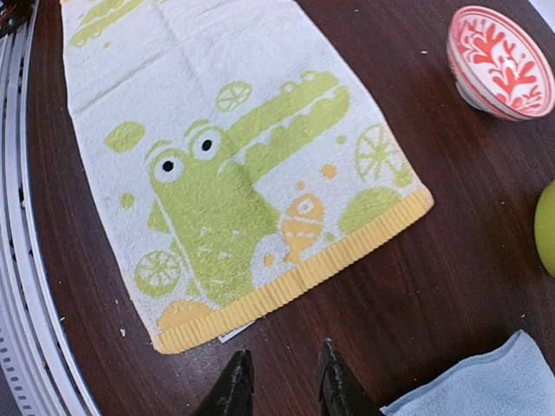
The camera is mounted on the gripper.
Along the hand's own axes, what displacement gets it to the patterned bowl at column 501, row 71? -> Right by 8.4in, up by 4.9in, forward by 7.3in.
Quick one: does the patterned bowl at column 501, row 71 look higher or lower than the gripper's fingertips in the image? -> Higher.
